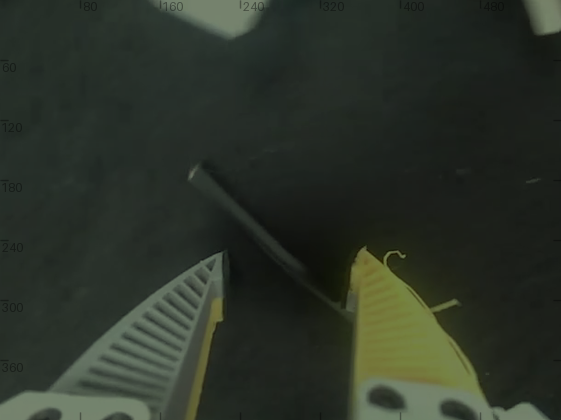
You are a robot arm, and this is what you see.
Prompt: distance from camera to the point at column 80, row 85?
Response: Approx. 9.2 cm.

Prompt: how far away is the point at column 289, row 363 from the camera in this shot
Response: Approx. 13.0 cm.

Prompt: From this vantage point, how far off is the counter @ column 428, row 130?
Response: Approx. 10.4 cm.

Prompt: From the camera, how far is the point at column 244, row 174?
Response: Approx. 10.4 cm.

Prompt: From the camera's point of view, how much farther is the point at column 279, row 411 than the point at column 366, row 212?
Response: Approx. 2.6 cm.

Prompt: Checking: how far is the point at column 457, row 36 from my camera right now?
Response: Approx. 9.6 cm.

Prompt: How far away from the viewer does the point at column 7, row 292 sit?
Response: Approx. 11.2 cm.

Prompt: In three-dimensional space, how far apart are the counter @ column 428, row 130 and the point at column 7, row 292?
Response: Approx. 11.8 cm.

